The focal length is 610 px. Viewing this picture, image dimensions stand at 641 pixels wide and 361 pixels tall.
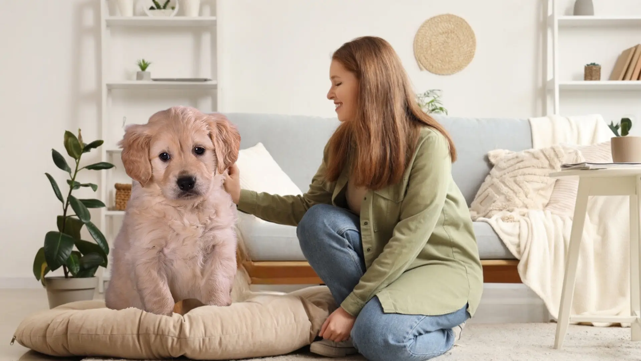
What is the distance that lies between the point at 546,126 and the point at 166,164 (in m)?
2.22

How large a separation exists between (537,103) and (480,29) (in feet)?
1.99

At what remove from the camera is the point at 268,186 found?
96.3 inches

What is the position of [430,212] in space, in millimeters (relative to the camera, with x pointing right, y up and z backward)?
(288, -82, -1588)

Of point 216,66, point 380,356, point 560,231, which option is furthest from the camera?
point 216,66

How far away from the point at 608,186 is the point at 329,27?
97.6 inches

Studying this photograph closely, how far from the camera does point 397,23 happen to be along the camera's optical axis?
3.97m

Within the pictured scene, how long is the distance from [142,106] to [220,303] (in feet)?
9.02

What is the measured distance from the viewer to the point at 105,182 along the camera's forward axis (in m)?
3.79

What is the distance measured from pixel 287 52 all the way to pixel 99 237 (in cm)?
186

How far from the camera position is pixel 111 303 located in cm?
148

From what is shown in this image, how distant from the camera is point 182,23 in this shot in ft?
12.6

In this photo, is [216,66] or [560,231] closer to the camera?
[560,231]

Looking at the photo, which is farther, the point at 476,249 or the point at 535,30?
the point at 535,30

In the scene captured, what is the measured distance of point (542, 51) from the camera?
3965 mm

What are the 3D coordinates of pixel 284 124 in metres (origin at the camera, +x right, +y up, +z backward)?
(-0.17, 0.26, -2.89)

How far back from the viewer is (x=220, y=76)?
12.4 ft

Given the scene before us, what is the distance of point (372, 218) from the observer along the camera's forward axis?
1670mm

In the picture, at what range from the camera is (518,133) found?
3.00 m

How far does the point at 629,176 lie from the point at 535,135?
1159 mm

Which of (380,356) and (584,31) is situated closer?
(380,356)

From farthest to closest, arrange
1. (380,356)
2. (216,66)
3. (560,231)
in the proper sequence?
(216,66), (560,231), (380,356)

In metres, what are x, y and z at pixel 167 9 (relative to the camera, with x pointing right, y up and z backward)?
(-0.95, 1.06, -3.78)
